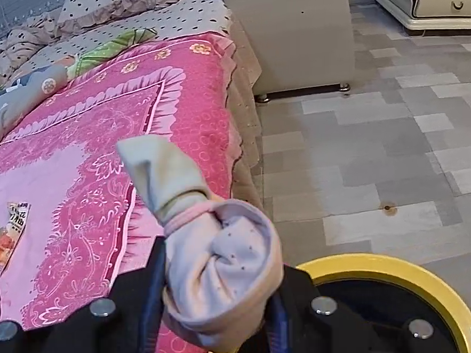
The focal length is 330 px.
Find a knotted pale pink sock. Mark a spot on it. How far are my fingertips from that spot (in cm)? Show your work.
Where the fingertips would meet: pixel (213, 255), depth ≈ 12.9 cm
Knotted pale pink sock: pixel (222, 281), depth ≈ 8.9 cm
Ahead = object depth - fingertip depth = 8.9 - 12.9 = -4.0 cm
Right of the fingertips ≈ 0.2 cm
Down from the fingertips ≈ -0.3 cm
Total distance = √(ahead² + right² + down²) = √((-4.0)² + 0.2² + (-0.3)²) = 4.0 cm
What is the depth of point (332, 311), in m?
0.077
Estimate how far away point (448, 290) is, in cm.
24.3
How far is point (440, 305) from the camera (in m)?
0.243
